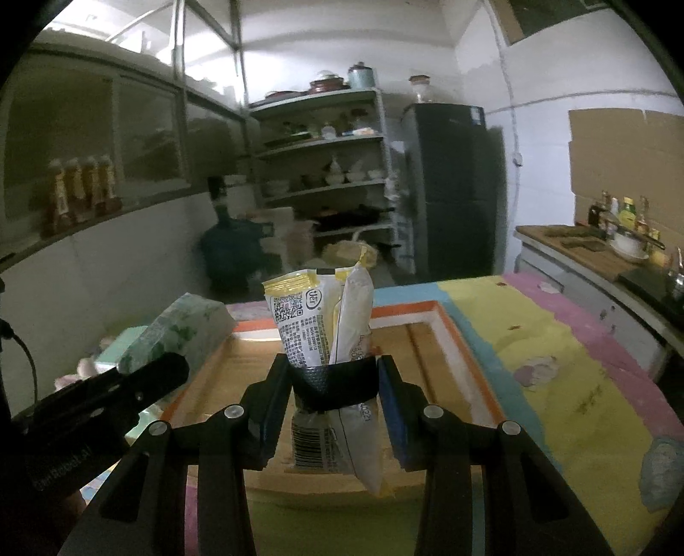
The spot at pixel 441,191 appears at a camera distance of 64.6 in.
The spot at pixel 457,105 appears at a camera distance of 51.4 in.
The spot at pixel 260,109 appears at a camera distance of 61.6 in.
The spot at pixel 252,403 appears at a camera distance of 3.2 in.
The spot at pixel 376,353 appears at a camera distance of 11.6 in.
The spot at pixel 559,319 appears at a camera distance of 10.6 in.
